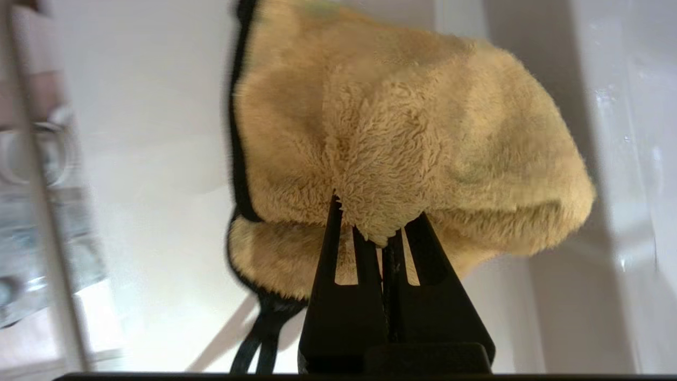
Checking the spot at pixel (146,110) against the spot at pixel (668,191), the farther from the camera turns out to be the spot at pixel (668,191).
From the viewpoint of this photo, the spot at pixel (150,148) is 19.0 cm away.
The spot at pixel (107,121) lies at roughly 19.2 cm from the camera.
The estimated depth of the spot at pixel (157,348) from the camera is 18.7 cm.
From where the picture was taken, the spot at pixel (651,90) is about 24.0 cm away.
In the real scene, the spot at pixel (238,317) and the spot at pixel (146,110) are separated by 12.4 cm, point to point.
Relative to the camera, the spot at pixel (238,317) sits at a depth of 18.5 cm.
